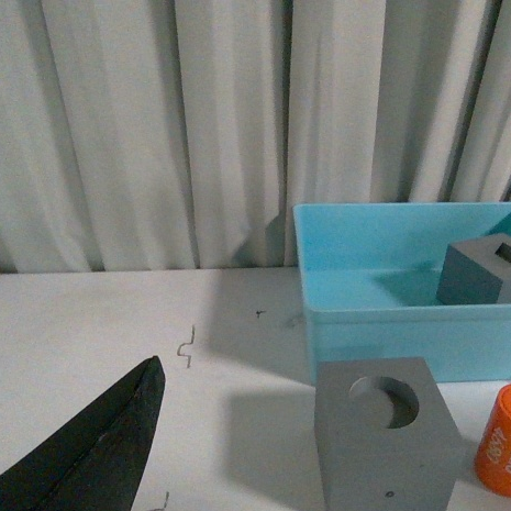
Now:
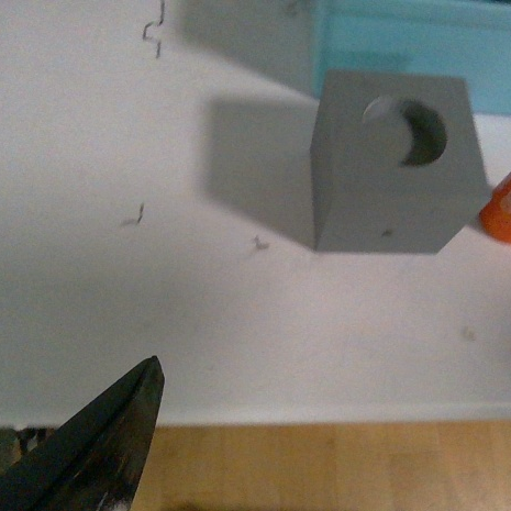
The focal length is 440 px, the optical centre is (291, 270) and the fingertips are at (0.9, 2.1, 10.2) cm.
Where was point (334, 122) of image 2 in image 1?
[327, 401]
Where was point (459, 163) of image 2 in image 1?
[433, 421]
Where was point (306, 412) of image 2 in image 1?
out of view
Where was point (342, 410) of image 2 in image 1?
out of view
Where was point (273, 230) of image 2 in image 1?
[286, 505]
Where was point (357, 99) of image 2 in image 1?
[343, 381]
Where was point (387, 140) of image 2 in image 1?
[372, 410]
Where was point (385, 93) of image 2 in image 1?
[364, 374]
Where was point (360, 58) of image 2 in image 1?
[343, 352]
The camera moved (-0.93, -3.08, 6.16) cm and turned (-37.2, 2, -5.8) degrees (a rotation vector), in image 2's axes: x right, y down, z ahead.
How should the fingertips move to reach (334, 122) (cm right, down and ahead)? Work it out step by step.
Same point in image 1: (327, 401)
Lens distortion: small
Without the rotation = (327, 401) rotated by (37.2, -2, 5.8) degrees = (313, 107)
Disparity in x = 313 - 334 = -21 px
Pixels from centre = 313 - 291 = 22 px
Depth = (focal length · move right - pixels from centre · move ahead) / disparity = (440 · (-0.93) - 22 · 6.16) / (-21) = (-409.2 - 135.52) / (-21) = -544.72 / (-21) = 25.9 cm
Right of the camera = (x - centre x) · depth / focal length = (334 - 291) · 25.9 / 440 = 2.5 cm
Down from the camera = (y - centre y) · depth / focal length = (122 - 270) · 25.9 / 440 = -8.7 cm
Offset = (right, down, depth) - fingertips = (2.5, -8.7, 25.9) - (0.9, 2.1, 10.2) = (1.6, -10.8, 15.7) cm
If I closed now, would that point be between the fingertips? no
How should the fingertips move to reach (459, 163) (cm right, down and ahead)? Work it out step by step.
Same point in image 1: (433, 421)
Lens distortion: small
Without the rotation = (433, 421) rotated by (37.2, -2, 5.8) degrees = (413, 138)
Disparity in x = 413 - 459 = -46 px
Pixels from centre = 413 - 291 = 122 px
Depth = (focal length · move right - pixels from centre · move ahead) / disparity = (440 · (-0.93) - 122 · 6.16) / (-46) = (-409.2 - 751.52) / (-46) = -1160.72 / (-46) = 25.2 cm
Right of the camera = (x - centre x) · depth / focal length = (459 - 291) · 25.2 / 440 = 9.6 cm
Down from the camera = (y - centre y) · depth / focal length = (163 - 270) · 25.2 / 440 = -6.1 cm
Offset = (right, down, depth) - fingertips = (9.6, -6.1, 25.2) - (0.9, 2.1, 10.2) = (8.7, -8.2, 15.0) cm
If I closed now, would that point be between the fingertips? no
